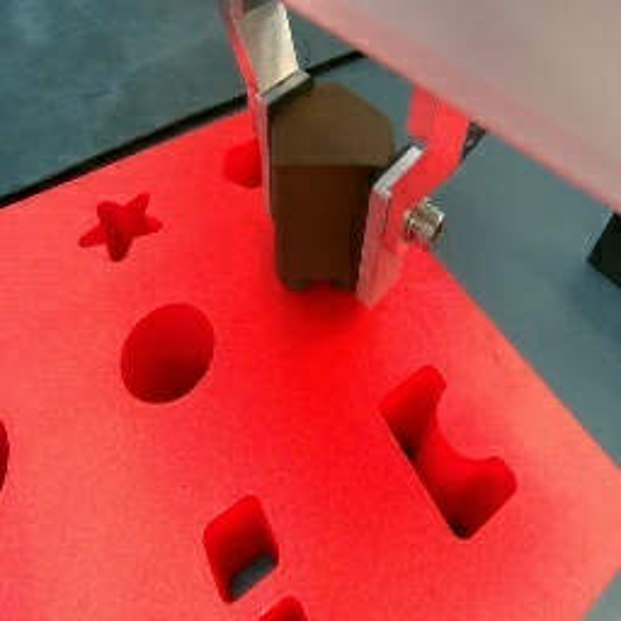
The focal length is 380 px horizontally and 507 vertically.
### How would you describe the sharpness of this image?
Slightly soft and grainy

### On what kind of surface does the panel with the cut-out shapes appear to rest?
A grey-blue flat surface

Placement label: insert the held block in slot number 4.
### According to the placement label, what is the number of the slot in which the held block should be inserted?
The held block should be inserted in slot number 4.

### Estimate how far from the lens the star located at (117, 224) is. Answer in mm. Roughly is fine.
193

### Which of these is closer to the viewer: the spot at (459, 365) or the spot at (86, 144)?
spot at (459, 365)

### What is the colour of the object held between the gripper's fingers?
Dark brown

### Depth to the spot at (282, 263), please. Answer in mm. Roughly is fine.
137

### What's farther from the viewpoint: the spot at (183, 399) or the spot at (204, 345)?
spot at (204, 345)

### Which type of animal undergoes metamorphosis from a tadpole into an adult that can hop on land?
A frog develops from a tadpole into an adult that can hop on land.

